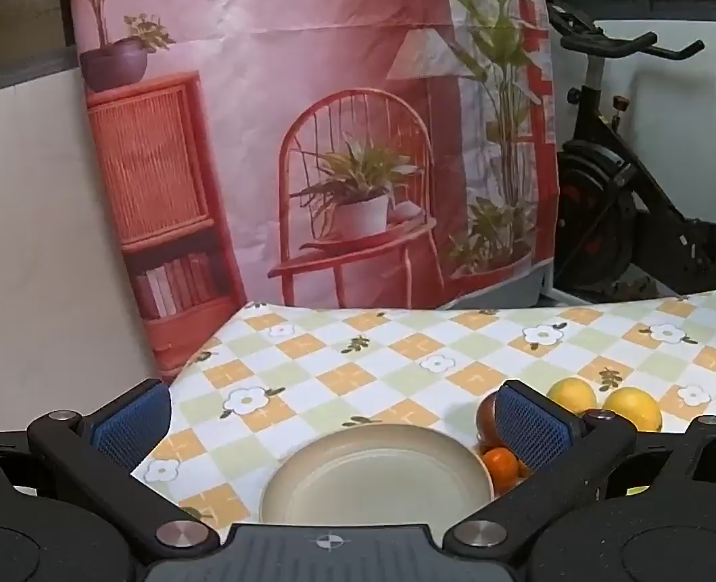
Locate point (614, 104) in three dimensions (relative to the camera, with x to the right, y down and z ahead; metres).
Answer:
(0.767, -0.539, 1.289)

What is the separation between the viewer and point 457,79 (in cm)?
117.0

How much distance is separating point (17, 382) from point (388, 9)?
4.227ft

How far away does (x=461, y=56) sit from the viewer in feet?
3.791

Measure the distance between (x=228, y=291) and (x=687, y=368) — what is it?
833mm

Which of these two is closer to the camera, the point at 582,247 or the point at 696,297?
the point at 696,297

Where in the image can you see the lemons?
(633, 407)

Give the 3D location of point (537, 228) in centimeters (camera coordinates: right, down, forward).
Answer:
(55.5, -18.8, 148.5)

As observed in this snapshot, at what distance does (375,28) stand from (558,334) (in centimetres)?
76.4

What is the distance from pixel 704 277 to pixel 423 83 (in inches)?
37.64

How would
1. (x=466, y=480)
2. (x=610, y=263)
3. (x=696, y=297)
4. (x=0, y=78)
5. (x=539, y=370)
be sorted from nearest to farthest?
(x=466, y=480)
(x=539, y=370)
(x=696, y=297)
(x=0, y=78)
(x=610, y=263)

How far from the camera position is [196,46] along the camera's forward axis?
82.2cm

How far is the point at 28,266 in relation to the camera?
1024mm

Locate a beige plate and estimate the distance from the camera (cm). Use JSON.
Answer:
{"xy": [375, 475], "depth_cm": 45.1}

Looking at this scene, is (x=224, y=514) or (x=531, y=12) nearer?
(x=224, y=514)

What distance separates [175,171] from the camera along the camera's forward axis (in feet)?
2.881

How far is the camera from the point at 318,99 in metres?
0.993

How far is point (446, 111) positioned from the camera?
118.2 centimetres

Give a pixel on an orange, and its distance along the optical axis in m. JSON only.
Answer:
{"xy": [502, 466], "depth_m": 0.412}

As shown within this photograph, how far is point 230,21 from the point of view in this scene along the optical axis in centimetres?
84.1
